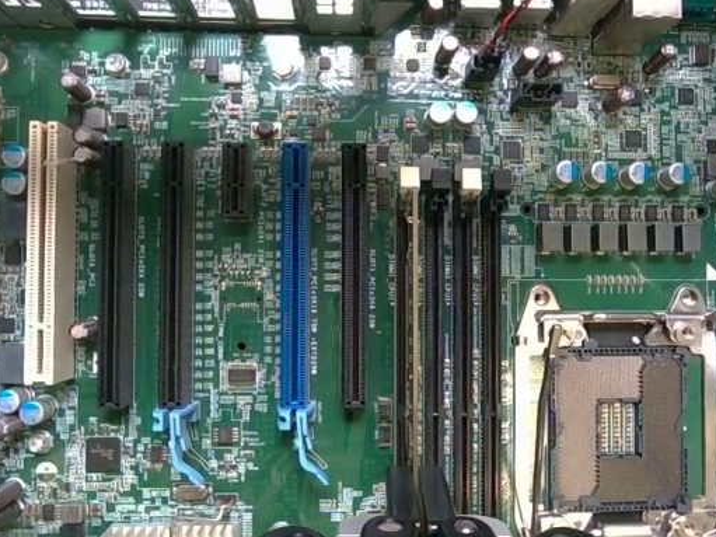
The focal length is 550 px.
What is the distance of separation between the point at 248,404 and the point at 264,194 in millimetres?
75

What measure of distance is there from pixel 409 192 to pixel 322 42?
6.7 centimetres

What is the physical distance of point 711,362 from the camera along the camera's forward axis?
0.651 feet

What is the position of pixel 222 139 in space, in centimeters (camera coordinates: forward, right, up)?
(19.9, -4.9, 4.6)

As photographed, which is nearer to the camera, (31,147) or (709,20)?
(31,147)

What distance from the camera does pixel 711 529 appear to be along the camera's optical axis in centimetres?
19.2

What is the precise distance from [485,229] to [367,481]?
3.91 inches

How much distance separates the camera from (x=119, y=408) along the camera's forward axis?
188mm

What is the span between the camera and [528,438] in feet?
0.641

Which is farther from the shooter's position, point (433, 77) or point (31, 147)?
point (433, 77)

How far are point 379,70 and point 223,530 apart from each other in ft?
0.564

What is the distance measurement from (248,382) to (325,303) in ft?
0.127

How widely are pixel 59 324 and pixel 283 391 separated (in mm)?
77

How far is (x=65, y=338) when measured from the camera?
18.7 centimetres

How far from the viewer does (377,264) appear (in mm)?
198

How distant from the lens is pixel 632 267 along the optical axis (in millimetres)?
200

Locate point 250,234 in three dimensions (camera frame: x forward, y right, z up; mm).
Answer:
(198, -38, 12)

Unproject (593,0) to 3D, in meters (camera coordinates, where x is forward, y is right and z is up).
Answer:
(0.178, 0.077, 0.088)

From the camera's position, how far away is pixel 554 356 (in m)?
0.195

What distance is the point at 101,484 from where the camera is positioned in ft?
0.631
